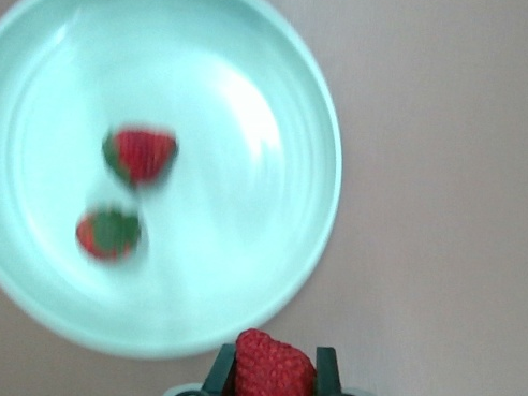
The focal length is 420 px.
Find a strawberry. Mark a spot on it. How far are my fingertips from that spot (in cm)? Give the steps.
Where the fingertips would meet: at (277, 386), depth ≈ 16.4 cm
Strawberry: at (273, 382), depth ≈ 12.9 cm
Ahead = object depth - fingertip depth = 12.9 - 16.4 = -3.5 cm
Right of the fingertips ≈ 0.1 cm
Down from the fingertips ≈ -1.5 cm
Distance = sqrt(ahead^2 + right^2 + down^2) = sqrt((-3.5)^2 + 0.1^2 + (-1.5)^2) = 3.8 cm
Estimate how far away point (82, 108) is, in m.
0.229
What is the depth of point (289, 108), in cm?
22.8
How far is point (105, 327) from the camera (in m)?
0.225
